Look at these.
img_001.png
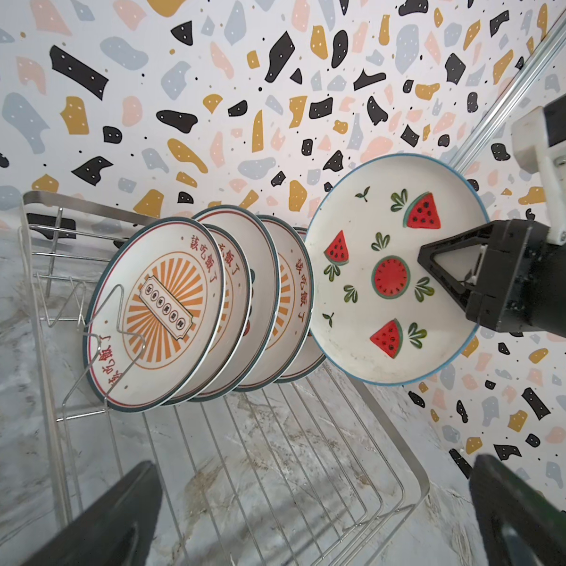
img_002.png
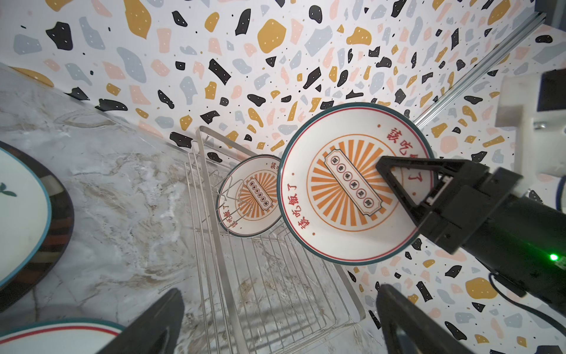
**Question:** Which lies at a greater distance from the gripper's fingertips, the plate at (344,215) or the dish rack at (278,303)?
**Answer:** The dish rack

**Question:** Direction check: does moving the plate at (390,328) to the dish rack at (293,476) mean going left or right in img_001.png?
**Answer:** Left

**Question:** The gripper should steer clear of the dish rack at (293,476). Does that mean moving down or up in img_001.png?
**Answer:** Up

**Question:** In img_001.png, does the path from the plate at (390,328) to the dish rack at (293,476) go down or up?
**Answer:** Down

